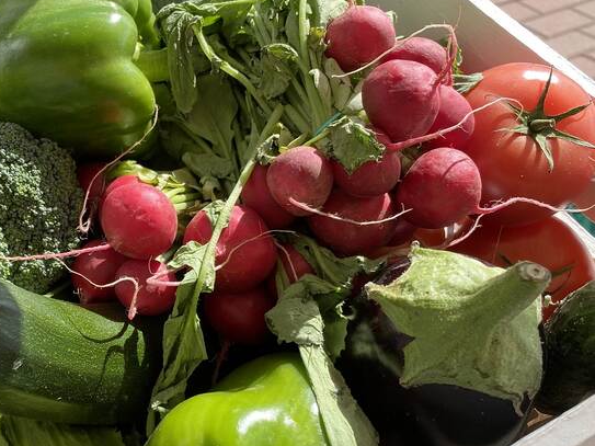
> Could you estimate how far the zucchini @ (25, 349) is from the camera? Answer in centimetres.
47.7 cm.
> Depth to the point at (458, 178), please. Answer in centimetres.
49.8 cm.
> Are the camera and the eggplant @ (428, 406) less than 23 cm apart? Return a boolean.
False
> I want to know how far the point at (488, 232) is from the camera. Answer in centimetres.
56.4 cm.
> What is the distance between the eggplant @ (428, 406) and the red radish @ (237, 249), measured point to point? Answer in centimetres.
9.8 cm.
